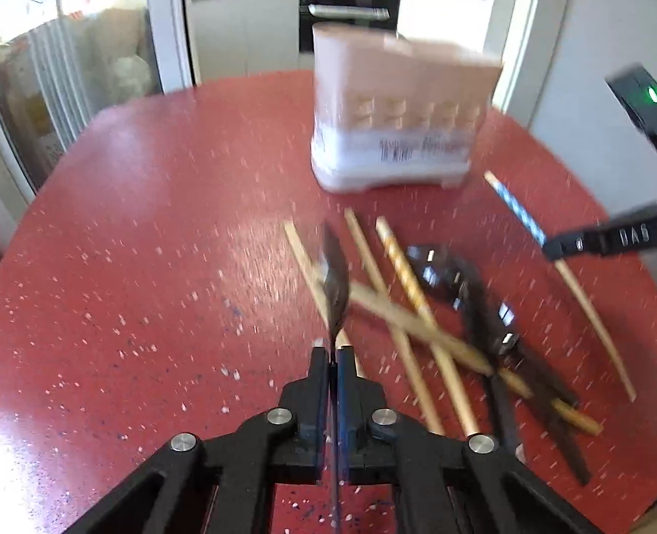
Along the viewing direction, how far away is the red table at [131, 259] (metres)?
0.240 m.
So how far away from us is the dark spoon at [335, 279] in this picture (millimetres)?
154 mm.
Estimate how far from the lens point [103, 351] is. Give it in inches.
7.3 in.
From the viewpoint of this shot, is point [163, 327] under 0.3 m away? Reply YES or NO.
YES.
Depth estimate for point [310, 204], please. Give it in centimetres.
28.6 cm.
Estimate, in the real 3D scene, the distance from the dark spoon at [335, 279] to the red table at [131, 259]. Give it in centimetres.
20.1 cm.
